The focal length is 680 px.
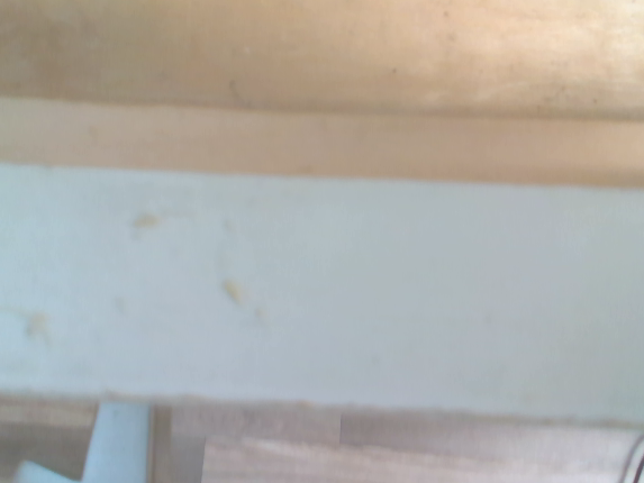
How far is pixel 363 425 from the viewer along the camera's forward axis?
2.821 ft

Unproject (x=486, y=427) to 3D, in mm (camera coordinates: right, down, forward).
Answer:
(204, 232, 858)

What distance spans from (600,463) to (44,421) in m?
0.693

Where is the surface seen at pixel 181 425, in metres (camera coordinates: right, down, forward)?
(-0.177, 0.232, 0.869)

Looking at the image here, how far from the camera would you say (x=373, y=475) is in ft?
2.789

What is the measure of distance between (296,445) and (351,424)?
0.242 feet

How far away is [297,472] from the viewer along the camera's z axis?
854 mm

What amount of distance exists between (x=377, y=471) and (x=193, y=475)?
0.745ft

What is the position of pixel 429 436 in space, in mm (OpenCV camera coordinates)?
(134, 243, 856)

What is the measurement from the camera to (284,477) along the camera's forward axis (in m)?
0.854

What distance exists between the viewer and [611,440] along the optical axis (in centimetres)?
84.7

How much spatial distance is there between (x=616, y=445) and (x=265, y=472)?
1.416 ft

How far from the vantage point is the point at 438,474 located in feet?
2.780

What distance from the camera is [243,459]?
33.84 inches

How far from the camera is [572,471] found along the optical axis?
2.762 ft

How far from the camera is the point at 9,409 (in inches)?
34.71
